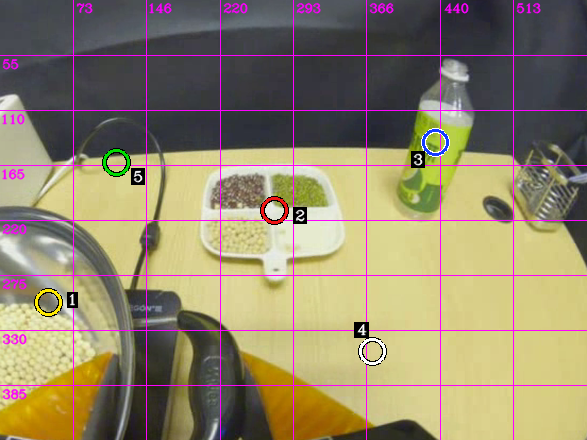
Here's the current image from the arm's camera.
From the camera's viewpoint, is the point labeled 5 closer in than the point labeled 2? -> No.
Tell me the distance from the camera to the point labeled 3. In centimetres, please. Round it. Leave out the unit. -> 34
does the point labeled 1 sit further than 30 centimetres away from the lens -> No.
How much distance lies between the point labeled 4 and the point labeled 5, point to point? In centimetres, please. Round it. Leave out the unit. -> 46
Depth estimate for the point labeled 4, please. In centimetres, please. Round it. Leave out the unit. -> 29
